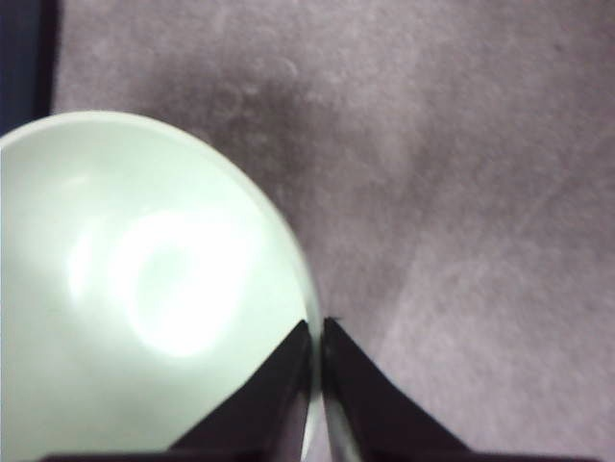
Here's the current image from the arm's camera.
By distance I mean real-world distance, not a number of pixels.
need distance the point at x=469, y=44 to the point at x=112, y=400
Answer: about 7.2 inches
how far is it the point at x=117, y=373 to the point at x=110, y=364
Answer: about 0.2 inches
Give the depth of the point at x=469, y=44 relative to the camera.
Answer: about 6.3 inches
How far away does the point at x=112, y=400 sit from the point where this was shot?
Answer: about 6.1 inches
What depth would a depth sensor at the camera report for the point at x=117, y=373?
Answer: about 6.3 inches
Of the point at x=301, y=354 and the point at x=103, y=394, which lies nearer to the camera?
Answer: the point at x=301, y=354
